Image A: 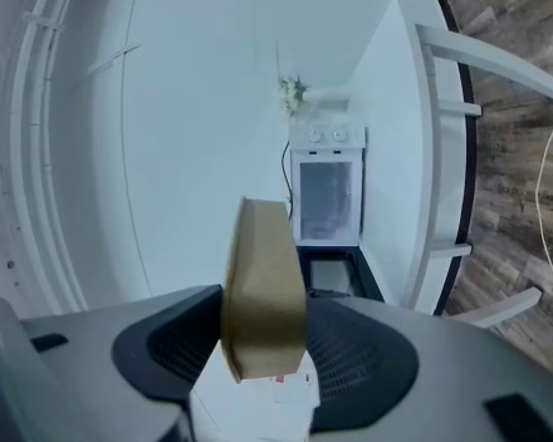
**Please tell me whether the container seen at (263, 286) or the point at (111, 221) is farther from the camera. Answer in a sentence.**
The point at (111, 221) is more distant.

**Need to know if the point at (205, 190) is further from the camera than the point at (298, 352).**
Yep.

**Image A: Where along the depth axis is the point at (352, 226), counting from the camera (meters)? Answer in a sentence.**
The depth is 0.709 m.

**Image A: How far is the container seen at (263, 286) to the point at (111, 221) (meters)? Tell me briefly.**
Roughly 1.926 m.

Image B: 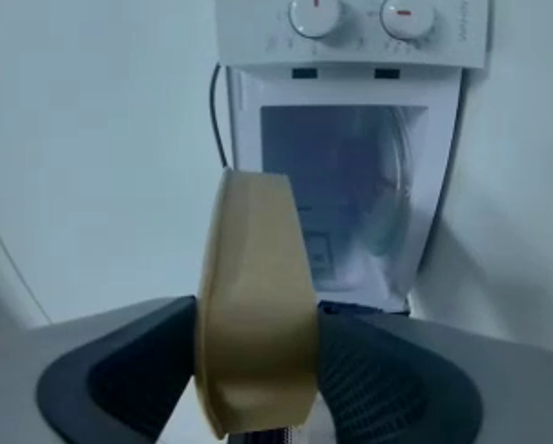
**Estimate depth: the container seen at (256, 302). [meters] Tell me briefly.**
Roughly 0.104 m.

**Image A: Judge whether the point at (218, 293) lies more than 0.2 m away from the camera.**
Nope.

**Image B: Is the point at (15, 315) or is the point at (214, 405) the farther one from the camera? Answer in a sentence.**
That's the point at (15, 315).

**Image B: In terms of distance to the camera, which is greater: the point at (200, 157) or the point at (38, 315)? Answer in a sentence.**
My answer is the point at (38, 315).

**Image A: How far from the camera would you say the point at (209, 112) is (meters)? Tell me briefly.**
Looks like 0.932 m.

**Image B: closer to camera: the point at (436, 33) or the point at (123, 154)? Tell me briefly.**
the point at (436, 33)

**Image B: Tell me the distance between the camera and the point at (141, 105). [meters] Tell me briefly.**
Maybe 0.571 m.

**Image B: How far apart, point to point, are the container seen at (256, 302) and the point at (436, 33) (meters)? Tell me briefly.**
Around 0.258 m.

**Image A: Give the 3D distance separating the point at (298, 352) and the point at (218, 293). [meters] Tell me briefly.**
Looks like 0.059 m.

